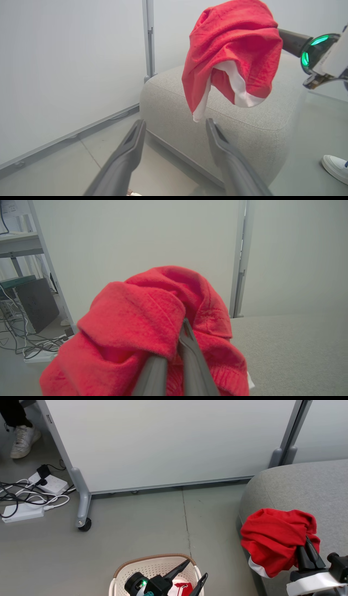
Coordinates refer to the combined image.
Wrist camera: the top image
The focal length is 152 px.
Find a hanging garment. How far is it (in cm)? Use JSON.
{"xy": [233, 41], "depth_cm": 16.1}
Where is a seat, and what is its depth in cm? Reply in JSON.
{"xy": [258, 115], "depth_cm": 39.5}
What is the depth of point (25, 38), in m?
0.461
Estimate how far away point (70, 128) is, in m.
0.694
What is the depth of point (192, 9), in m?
1.019
